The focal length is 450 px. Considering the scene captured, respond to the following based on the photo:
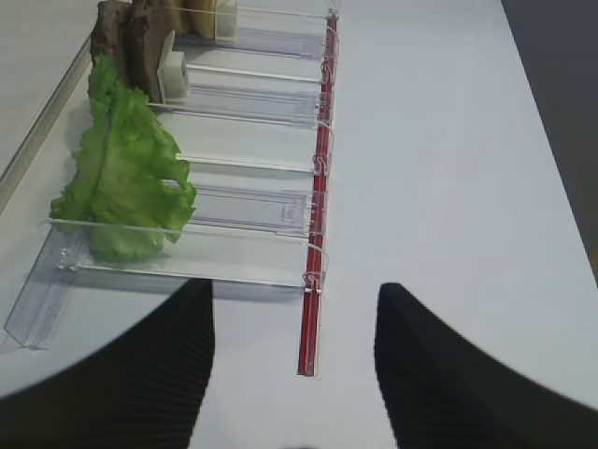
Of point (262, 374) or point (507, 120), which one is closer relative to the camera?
point (262, 374)

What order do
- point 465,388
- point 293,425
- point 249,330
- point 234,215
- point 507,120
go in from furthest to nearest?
1. point 507,120
2. point 234,215
3. point 249,330
4. point 293,425
5. point 465,388

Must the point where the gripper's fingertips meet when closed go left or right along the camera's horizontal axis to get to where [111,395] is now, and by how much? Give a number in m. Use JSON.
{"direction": "left", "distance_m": 0.026}

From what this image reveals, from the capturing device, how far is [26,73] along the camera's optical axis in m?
0.414

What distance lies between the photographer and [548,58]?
527mm

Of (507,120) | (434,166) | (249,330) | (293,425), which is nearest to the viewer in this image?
(293,425)

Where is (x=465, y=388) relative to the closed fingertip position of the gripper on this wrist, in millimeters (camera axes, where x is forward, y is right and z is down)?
(-52, 25, 2)

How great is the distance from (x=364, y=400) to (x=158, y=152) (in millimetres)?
190

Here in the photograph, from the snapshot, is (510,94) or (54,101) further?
(510,94)

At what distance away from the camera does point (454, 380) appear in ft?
0.240

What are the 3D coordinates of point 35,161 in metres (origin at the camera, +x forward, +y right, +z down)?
(0.359, -0.207, -0.038)

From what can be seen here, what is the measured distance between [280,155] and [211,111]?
80mm

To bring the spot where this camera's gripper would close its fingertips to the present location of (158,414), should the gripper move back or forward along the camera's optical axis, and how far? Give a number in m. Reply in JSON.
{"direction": "back", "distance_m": 0.044}

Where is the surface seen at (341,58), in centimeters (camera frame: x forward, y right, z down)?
(46.3, 4.0, -15.4)

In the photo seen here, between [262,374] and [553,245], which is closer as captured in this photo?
[262,374]

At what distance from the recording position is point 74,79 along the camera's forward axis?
0.415m

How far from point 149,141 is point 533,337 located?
0.889ft

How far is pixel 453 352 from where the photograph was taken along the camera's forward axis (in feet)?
0.273

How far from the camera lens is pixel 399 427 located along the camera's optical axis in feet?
0.332

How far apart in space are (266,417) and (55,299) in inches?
6.06

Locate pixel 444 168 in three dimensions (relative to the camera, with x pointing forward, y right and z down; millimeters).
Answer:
(381, 119, -35)

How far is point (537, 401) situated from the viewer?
2.61 inches

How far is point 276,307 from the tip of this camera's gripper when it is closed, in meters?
0.182

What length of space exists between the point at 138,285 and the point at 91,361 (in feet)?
0.784

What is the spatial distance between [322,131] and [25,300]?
0.255m

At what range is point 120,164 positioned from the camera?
0.930 feet

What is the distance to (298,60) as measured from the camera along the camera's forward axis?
1.499 ft
